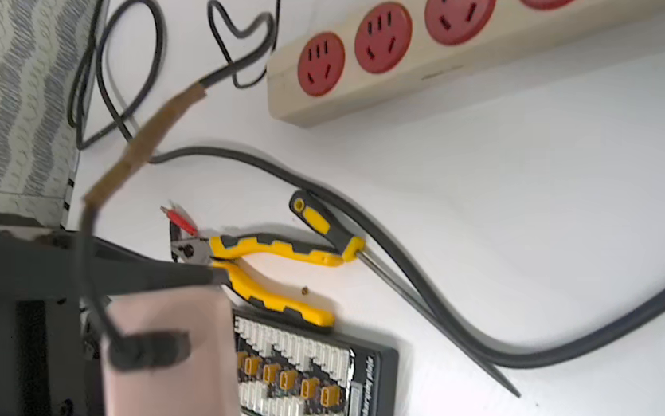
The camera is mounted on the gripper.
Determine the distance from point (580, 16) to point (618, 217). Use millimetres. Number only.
86
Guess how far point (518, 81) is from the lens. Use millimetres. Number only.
294
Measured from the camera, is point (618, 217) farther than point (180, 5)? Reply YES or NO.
NO.
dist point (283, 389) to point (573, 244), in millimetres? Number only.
190
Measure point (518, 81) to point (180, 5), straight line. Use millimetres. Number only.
332
